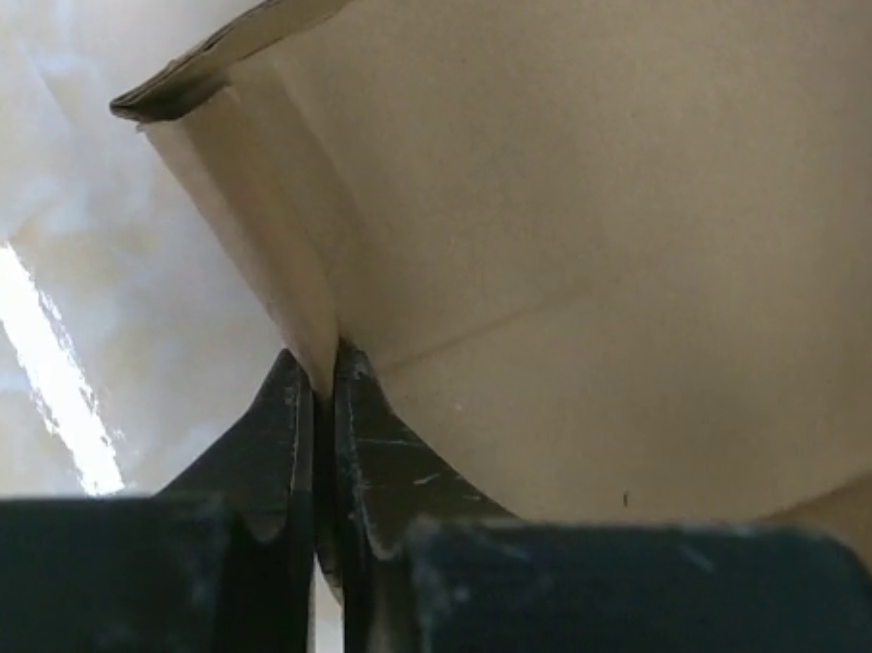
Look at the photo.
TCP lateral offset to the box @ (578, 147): Right by 1.8 inches.
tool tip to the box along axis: 1.1 inches.
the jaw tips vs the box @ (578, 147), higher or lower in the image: Lower.
